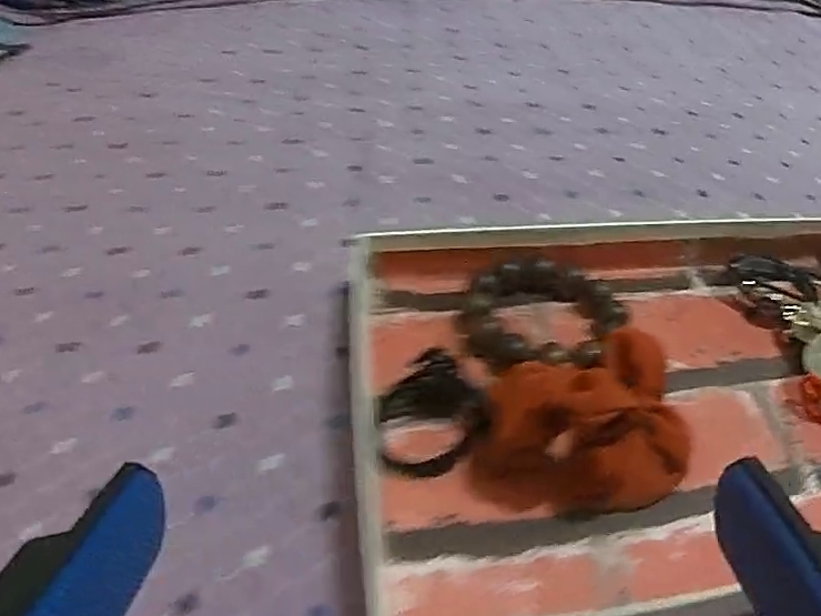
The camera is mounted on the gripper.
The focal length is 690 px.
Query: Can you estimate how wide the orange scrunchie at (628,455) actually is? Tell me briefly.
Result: The orange scrunchie at (628,455) is approximately 91 mm in width.
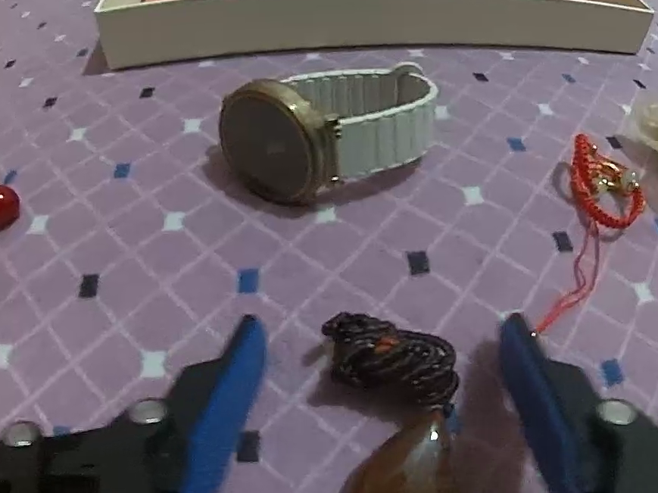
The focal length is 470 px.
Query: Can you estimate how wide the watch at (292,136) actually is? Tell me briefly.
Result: The watch at (292,136) is approximately 75 mm in width.
